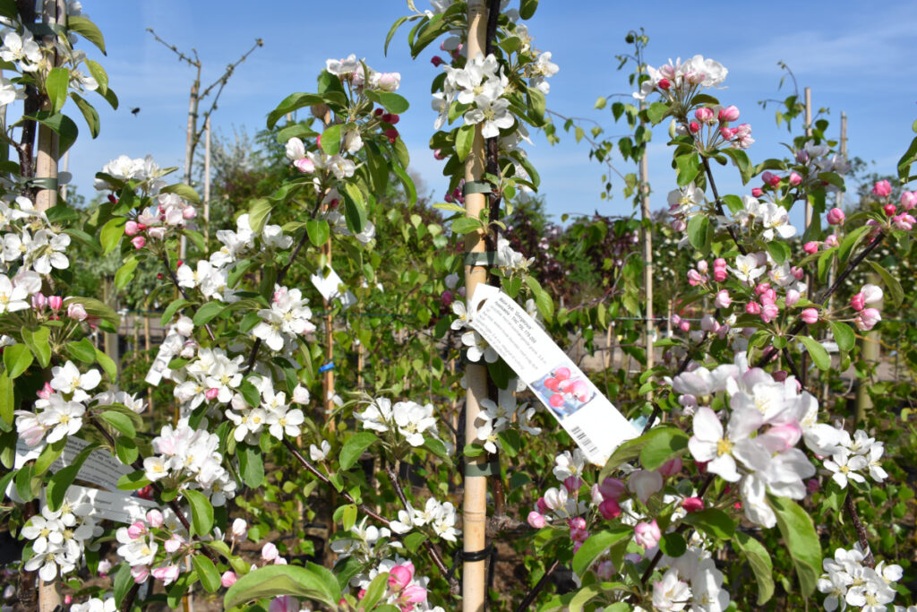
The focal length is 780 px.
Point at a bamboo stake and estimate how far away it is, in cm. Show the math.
Location: (647, 260)
Edges: (644, 150), (651, 397)
Apparent size = sqrt((651 - 644)^2 + (397 - 150)^2) = 247 px
Real size: about 53.3 cm
Depth = focal length * real size / apparent size = 780 * 53.3 / 247 = 168.3 cm
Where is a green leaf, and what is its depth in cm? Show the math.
Location: (800, 541)
Edges: (784, 497), (814, 590)
Apparent size = sqrt((814 - 784)^2 + (590 - 497)^2) = 98 px
Real size: about 6.0 cm
Depth = focal length * real size / apparent size = 780 * 6.0 / 98 = 47.8 cm
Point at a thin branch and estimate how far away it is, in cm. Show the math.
Location: (720, 202)
Edges: (700, 156), (742, 254)
Apparent size = sqrt((742 - 700)^2 + (254 - 156)^2) = 107 px
Real size: about 11.2 cm
Depth = focal length * real size / apparent size = 780 * 11.2 / 107 = 81.6 cm
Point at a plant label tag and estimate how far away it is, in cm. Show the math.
Location: (549, 374)
Edges: (474, 293), (617, 447)
Apparent size = sqrt((617 - 474)^2 + (447 - 293)^2) = 210 px
Real size: about 17.8 cm
Depth = focal length * real size / apparent size = 780 * 17.8 / 210 = 66.1 cm
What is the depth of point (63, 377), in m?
0.72
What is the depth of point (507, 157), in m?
0.80
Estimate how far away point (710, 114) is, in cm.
78.9
